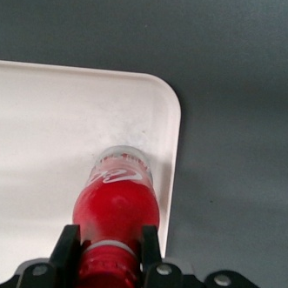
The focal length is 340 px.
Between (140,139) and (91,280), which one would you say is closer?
(91,280)

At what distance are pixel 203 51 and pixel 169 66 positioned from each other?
32 millimetres

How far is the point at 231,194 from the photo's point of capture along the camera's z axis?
31.4 centimetres

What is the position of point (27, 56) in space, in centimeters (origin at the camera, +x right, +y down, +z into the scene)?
(-10.3, -7.7, 28.7)

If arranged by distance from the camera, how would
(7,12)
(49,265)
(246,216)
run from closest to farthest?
(49,265), (7,12), (246,216)

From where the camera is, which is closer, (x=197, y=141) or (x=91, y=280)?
(x=91, y=280)

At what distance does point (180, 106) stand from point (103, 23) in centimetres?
9.9

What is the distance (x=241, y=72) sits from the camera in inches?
11.72

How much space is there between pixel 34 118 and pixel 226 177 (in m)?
0.182

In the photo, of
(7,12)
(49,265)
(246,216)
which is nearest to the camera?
(49,265)

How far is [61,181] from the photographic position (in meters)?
0.304

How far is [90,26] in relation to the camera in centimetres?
28.6

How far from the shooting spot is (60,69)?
285 millimetres

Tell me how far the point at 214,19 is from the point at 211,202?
6.44 inches

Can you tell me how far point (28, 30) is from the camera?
28.4 centimetres

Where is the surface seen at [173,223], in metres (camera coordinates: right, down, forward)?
(0.027, 0.073, 0.316)

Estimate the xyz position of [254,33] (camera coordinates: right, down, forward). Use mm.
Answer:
(96, -97, 293)

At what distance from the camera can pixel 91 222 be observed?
0.533 feet

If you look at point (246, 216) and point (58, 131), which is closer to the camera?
point (58, 131)

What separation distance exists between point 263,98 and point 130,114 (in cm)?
11.9

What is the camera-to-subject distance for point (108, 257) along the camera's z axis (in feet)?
0.429

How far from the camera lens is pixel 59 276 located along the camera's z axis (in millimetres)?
119

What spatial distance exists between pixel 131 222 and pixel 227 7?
0.214 meters
